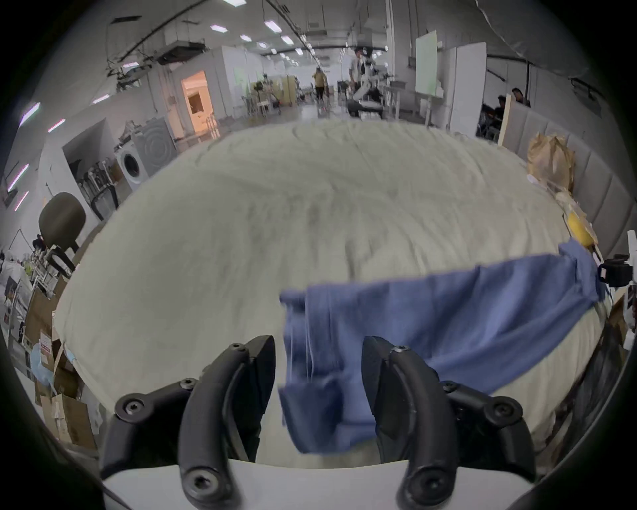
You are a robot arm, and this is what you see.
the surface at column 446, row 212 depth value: 25.3 centimetres.
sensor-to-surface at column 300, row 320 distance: 15.7 centimetres.
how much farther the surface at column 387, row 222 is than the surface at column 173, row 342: 9.2 centimetres.
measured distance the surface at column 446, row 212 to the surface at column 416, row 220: 7.1 centimetres.
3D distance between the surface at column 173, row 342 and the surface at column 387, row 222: 29.4 centimetres.
